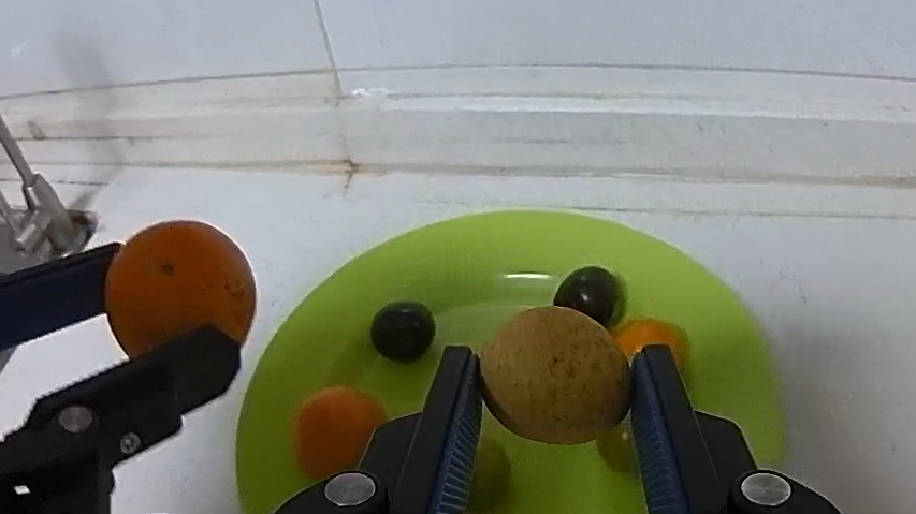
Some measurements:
**If we want the tap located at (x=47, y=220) and the brown speckled round fruit located at (x=554, y=376) less likely to touch, which way should the brown speckled round fruit located at (x=554, y=376) be nudged sideways in the picture, left or right?**
Right

**To bring the tap toward the brown speckled round fruit located at (x=554, y=376), should the gripper drag it rightward in the image?**
Yes

**Under the rule 'ignore the brown speckled round fruit located at (x=554, y=376) unless it is the nearer of it and the tap to the lens', is the brown speckled round fruit located at (x=554, y=376) ignored?**
No

**Stretching a string straight from the camera to each, which of the tap or the brown speckled round fruit located at (x=554, y=376) needs more string?**
The tap

